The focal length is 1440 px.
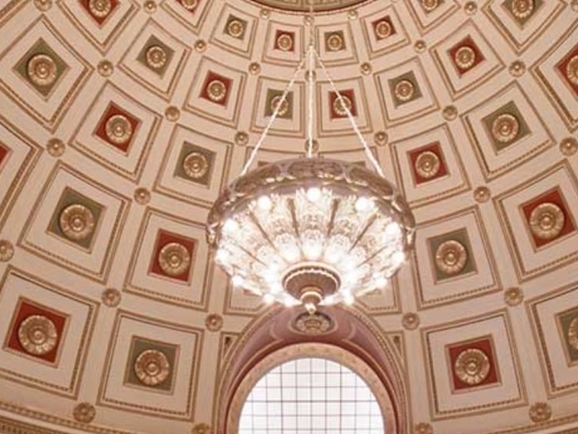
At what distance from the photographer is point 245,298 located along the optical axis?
25.4 m

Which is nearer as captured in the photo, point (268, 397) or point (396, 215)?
point (396, 215)

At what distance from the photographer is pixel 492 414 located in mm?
24606

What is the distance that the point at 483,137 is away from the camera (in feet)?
79.5

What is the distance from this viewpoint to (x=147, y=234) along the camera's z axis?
2503 centimetres

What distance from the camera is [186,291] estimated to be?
25.4 metres

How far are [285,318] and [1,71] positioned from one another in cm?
687

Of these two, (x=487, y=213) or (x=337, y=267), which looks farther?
(x=487, y=213)

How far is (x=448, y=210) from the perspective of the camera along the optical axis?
24.9 meters

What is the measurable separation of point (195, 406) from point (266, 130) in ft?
16.4

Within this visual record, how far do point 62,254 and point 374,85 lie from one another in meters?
5.97

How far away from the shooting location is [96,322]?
24.8 m

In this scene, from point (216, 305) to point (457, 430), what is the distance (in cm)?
474

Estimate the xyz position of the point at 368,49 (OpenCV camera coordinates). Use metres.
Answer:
(1.32, -2.77, 23.84)

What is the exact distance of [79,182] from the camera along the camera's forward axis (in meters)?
24.2

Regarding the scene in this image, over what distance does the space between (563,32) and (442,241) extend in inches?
179

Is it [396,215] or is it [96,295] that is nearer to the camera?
[396,215]

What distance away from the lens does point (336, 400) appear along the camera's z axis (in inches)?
1033

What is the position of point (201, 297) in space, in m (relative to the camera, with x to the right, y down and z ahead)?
(-1.54, 1.42, 25.42)

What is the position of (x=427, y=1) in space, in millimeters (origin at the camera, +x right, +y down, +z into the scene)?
(2209, -3437, 23045)

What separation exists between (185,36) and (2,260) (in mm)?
4718
